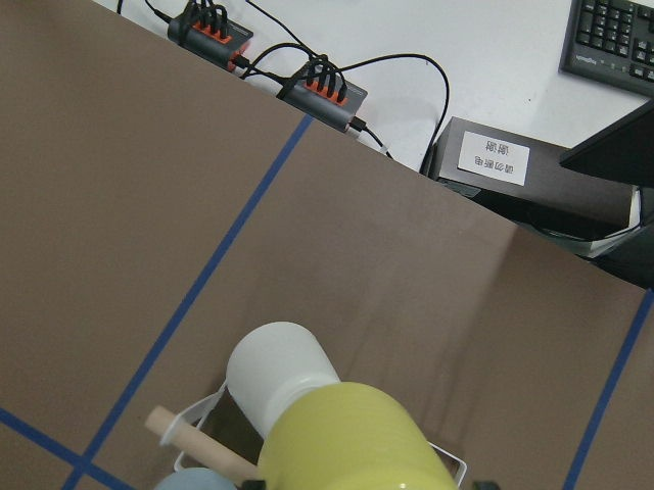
Of pixel (95, 245) and pixel (205, 474), which one is farther from the camera? Answer in a sentence.
Pixel (95, 245) is the farther one.
Tell me the distance from the viewpoint to pixel (17, 265). Answer in a sentence.
I'd say 0.455 m.
What depth does the camera see pixel (179, 187) at? Answer in a sentence.
It's roughly 0.484 m from the lens.
What is the direct line distance between pixel (179, 187) and pixel (95, 245)? Tell me briefly.
Roughly 0.099 m in a straight line.
Depth of pixel (345, 328) from the viewer? Tell me briefly.
Maybe 0.461 m.
What distance is pixel (390, 392) from the camera at? Tell me briefly.
0.450 m or so.
